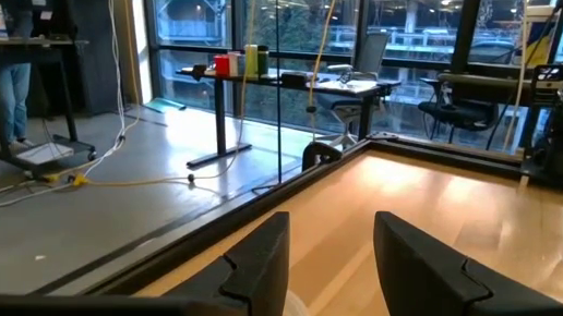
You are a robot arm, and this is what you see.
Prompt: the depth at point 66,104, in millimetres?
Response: 3290 mm

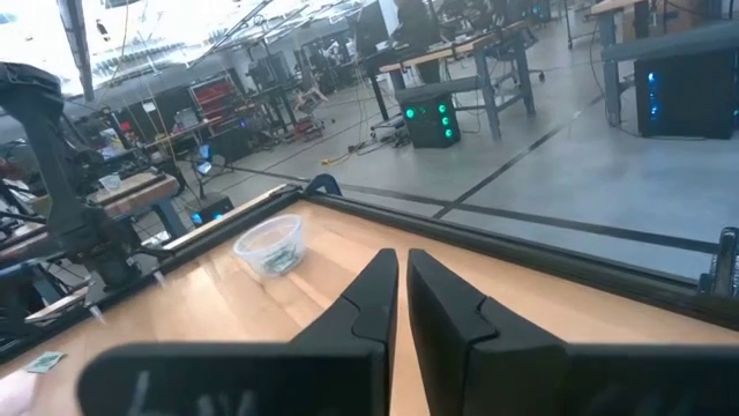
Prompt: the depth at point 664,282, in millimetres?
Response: 291 mm

